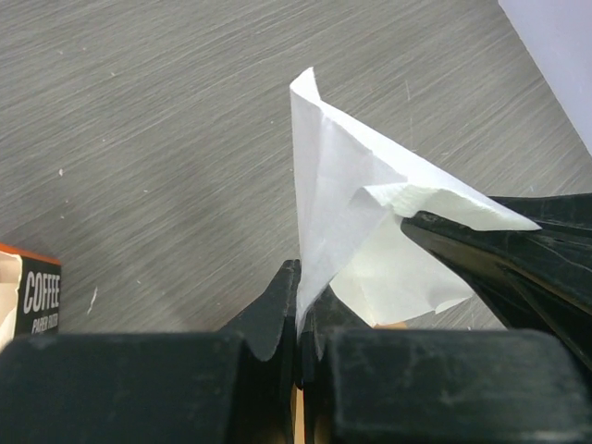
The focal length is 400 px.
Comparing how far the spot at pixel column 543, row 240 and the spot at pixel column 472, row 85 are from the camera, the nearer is the spot at pixel column 543, row 240.
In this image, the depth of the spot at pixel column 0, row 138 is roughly 36.6 centimetres.
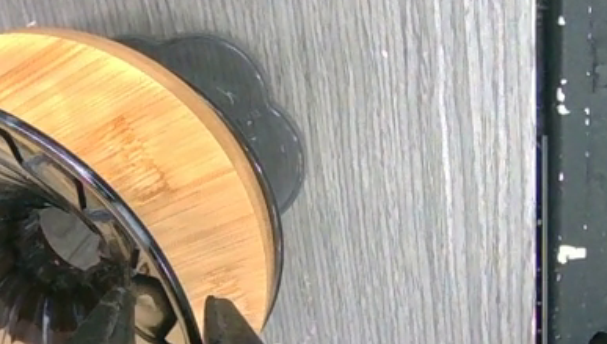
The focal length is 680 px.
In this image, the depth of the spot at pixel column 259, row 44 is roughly 24.6 centimetres.
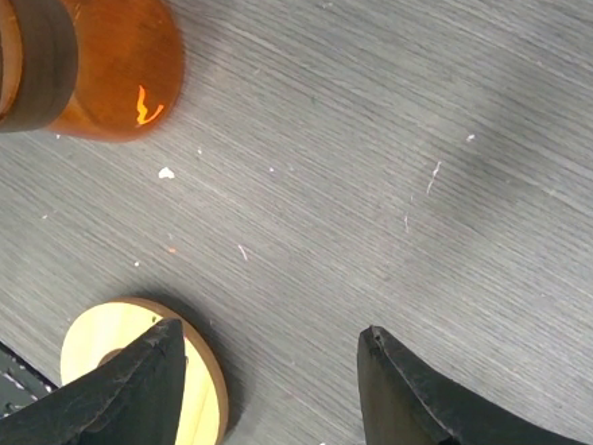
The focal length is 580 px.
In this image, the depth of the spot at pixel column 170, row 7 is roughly 32.3 centimetres.
